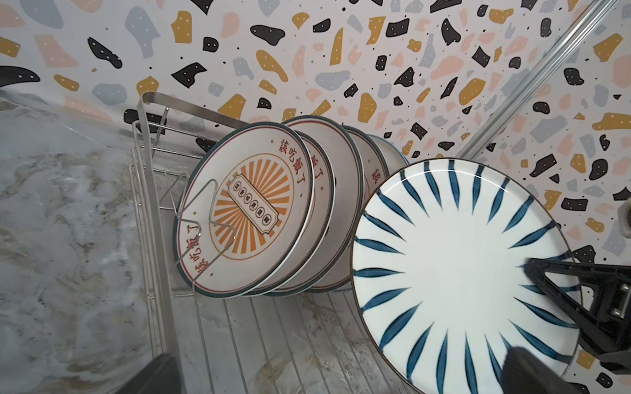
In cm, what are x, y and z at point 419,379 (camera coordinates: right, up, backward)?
(8.1, -13.1, -25.5)

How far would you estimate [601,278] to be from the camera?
0.859ft

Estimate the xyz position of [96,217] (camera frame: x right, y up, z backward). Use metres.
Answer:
(-0.226, -0.019, -0.365)

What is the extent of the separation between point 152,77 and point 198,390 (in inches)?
15.10

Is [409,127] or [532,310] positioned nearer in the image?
[532,310]

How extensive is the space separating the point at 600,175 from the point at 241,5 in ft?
2.304

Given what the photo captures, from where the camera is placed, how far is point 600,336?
0.242 metres

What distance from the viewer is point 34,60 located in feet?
1.390

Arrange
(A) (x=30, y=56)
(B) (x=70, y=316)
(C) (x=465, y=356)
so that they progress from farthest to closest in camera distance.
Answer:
(A) (x=30, y=56) > (B) (x=70, y=316) > (C) (x=465, y=356)

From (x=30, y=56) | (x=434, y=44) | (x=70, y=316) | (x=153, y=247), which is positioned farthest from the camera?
(x=434, y=44)

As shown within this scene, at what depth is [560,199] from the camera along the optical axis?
2.116 ft

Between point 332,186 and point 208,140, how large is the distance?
1.067 feet

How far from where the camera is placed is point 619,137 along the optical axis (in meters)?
0.583

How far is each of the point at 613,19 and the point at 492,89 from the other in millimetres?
255

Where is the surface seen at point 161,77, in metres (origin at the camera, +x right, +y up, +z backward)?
(-0.218, 0.160, -0.484)

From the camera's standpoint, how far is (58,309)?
0.952 ft

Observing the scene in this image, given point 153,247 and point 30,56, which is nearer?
point 153,247

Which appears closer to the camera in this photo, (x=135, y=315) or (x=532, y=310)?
(x=532, y=310)

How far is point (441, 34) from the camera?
58.3 cm

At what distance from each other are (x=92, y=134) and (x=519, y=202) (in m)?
0.508

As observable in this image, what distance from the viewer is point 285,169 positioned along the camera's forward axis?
0.350 metres

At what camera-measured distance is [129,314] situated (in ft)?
1.042

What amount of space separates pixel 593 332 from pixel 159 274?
392 millimetres
